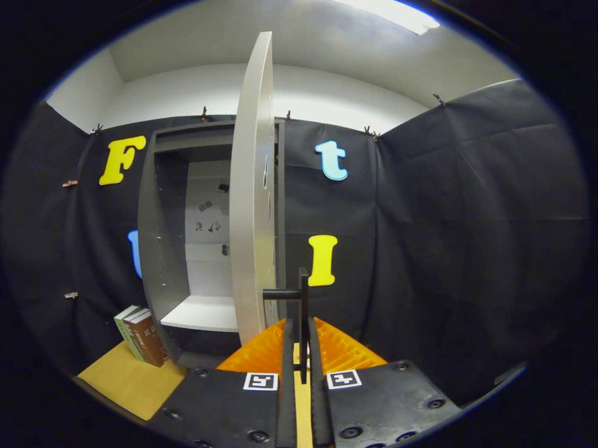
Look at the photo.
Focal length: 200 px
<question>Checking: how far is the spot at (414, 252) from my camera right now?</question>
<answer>approximately 39.0 inches</answer>
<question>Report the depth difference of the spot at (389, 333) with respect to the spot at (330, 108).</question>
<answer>approximately -13.0 inches</answer>
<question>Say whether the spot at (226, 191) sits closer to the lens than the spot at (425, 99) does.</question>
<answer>yes</answer>
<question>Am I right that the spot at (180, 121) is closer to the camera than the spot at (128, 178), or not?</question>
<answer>no</answer>
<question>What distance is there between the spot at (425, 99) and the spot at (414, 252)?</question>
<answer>approximately 84.2 inches</answer>
